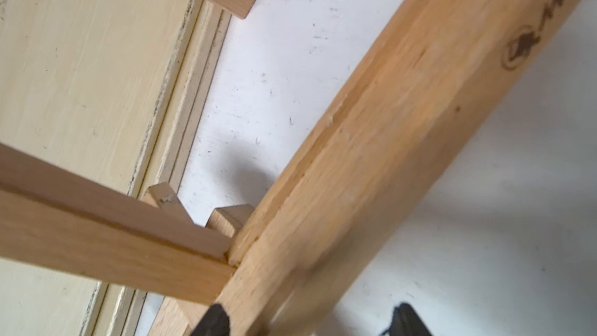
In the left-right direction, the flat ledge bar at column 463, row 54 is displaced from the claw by 3.7 cm to the right.
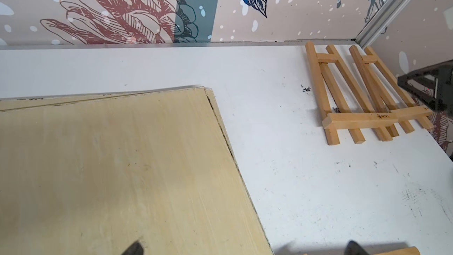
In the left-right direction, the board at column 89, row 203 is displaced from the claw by 17.4 cm to the left.
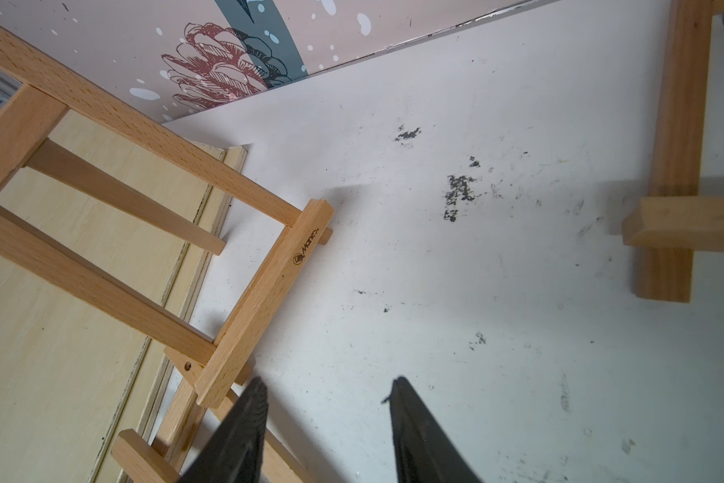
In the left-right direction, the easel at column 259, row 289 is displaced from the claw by 6.3 cm to the left.
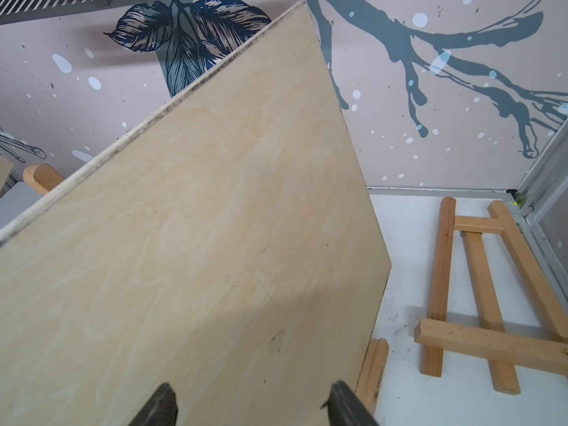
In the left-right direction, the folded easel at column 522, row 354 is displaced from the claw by 28.6 cm to the right.
